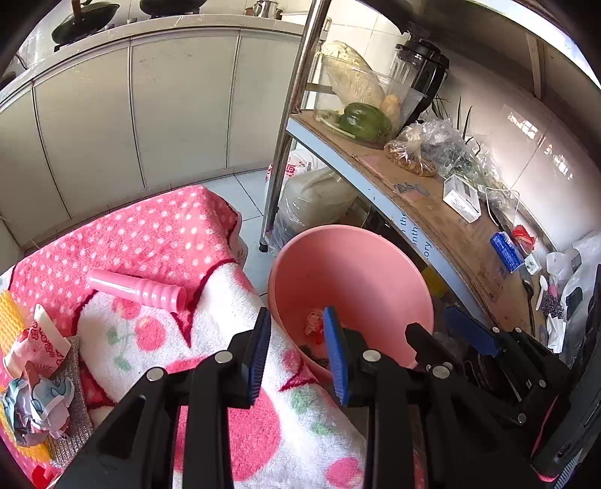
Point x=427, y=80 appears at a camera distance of 34.6 cm.
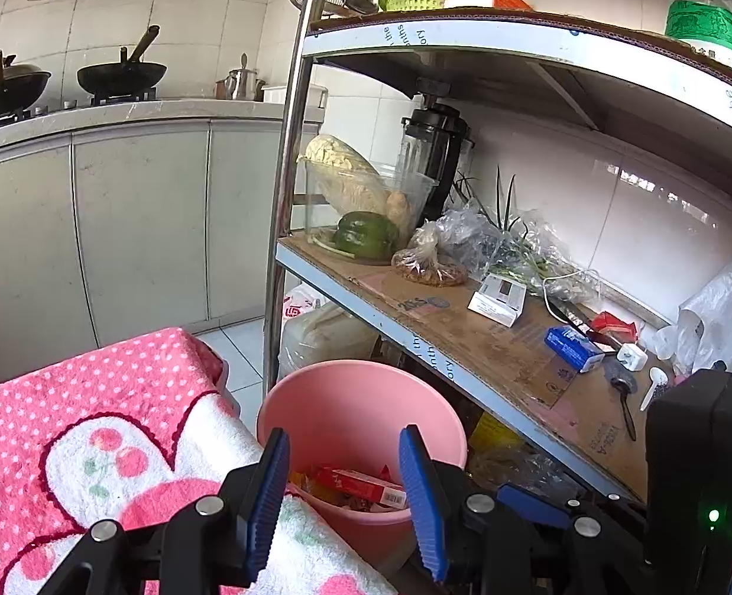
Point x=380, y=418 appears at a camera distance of 47.9 cm.
